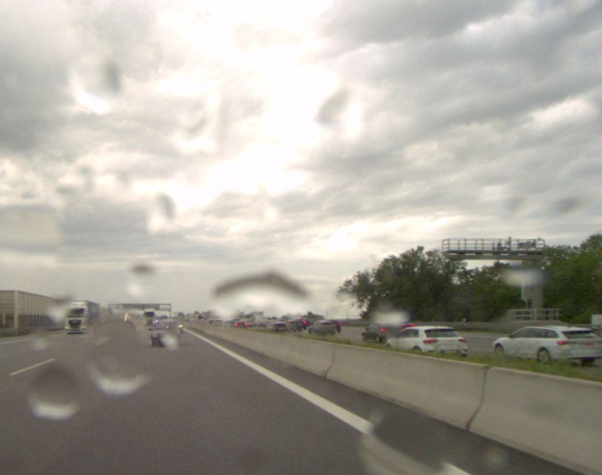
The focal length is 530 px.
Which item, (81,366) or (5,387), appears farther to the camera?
(81,366)

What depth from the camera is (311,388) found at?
37.5 ft

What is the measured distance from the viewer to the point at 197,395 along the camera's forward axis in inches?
406

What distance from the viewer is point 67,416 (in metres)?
7.92

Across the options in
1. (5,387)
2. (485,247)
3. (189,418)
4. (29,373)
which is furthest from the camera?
(485,247)

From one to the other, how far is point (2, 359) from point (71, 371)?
7.04m

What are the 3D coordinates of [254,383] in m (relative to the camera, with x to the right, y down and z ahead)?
(-1.16, 3.42, 12.18)

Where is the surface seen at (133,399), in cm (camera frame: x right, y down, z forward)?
(-338, 322, 984)

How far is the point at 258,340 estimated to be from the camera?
2279cm

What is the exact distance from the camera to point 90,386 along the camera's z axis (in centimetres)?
1167

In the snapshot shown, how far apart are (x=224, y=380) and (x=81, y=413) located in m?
4.83

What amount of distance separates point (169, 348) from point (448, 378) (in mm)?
20063

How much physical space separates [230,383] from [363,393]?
3344 millimetres

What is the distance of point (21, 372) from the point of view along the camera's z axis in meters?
14.7

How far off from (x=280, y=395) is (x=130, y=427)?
3796 mm

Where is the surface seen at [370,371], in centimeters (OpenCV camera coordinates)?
(120, 261, 1063)

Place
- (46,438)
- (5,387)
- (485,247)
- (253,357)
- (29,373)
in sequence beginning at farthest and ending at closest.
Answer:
(485,247) → (253,357) → (29,373) → (5,387) → (46,438)

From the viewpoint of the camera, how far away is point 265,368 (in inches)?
604

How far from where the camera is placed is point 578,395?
22.8ft

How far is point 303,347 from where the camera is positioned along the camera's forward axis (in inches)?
615

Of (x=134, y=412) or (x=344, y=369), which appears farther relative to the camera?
(x=344, y=369)

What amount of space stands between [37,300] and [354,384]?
229 feet
